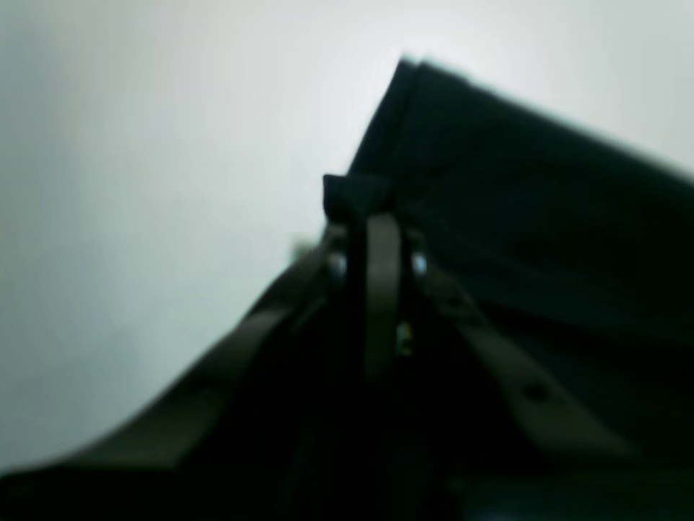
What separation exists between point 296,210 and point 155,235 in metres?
0.048

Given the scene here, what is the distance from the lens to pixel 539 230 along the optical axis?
0.139m

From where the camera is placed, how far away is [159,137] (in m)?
0.140

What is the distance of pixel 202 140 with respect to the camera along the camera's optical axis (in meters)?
0.140

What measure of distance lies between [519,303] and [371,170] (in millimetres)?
71

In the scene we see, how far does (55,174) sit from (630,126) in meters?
0.206

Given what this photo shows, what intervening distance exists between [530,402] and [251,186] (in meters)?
0.111

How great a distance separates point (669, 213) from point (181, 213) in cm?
17.3

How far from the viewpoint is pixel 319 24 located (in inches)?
5.76

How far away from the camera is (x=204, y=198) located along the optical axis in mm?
137

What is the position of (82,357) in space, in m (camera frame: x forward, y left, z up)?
(0.131, 0.086, -0.032)

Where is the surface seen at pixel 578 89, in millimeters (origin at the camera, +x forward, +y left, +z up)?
(143, -87, 64)

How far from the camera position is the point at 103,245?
0.135 meters

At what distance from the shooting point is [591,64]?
0.145 meters

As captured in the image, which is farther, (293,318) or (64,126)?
(64,126)

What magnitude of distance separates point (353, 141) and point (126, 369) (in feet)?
0.353

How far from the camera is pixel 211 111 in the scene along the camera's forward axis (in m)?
0.142

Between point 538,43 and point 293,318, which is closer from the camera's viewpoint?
point 293,318

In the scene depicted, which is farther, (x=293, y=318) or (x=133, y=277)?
(x=133, y=277)

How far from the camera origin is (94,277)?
13.4 centimetres

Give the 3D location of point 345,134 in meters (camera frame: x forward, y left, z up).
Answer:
(0.140, 0.000, 0.045)
